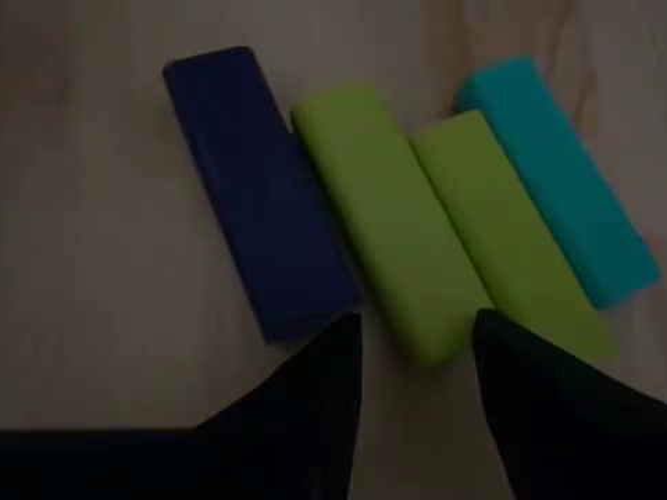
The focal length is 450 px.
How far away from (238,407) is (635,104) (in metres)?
0.15

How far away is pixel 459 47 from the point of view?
139mm

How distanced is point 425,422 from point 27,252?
0.10m

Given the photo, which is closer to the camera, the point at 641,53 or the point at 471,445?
the point at 471,445

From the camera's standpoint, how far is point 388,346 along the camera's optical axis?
113 millimetres

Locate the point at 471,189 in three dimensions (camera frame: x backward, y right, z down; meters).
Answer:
(-0.112, 0.035, -0.015)

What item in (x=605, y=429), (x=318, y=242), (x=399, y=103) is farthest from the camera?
(x=399, y=103)

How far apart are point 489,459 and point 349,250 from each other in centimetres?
6.3

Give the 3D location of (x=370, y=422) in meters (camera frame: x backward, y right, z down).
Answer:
(-0.109, 0.009, 0.042)

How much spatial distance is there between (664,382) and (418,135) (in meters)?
0.10

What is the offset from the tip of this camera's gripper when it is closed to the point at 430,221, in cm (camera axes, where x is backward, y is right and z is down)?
(0.0, 0.3, -2.7)

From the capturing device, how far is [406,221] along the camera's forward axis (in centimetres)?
10.8

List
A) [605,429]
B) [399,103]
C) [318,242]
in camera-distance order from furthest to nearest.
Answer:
[399,103] → [318,242] → [605,429]

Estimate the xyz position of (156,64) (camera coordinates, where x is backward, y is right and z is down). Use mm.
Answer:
(-128, -48, -51)

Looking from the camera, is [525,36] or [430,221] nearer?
[430,221]

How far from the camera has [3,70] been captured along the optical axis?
0.405ft

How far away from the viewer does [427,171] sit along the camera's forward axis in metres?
0.11

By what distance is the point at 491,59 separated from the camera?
0.456 ft

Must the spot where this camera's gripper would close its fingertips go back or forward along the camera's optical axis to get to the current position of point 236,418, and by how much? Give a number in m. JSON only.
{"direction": "back", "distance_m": 0.048}

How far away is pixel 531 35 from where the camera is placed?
0.14 meters

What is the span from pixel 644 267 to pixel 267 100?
107 millimetres

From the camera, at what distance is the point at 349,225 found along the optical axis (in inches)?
4.30

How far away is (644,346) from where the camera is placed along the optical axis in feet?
0.39

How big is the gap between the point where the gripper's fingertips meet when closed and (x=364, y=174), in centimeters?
4.1

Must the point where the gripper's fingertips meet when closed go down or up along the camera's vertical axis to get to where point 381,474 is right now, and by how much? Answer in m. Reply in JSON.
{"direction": "down", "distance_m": 0.033}

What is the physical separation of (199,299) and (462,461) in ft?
0.25

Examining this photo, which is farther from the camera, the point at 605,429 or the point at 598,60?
the point at 598,60
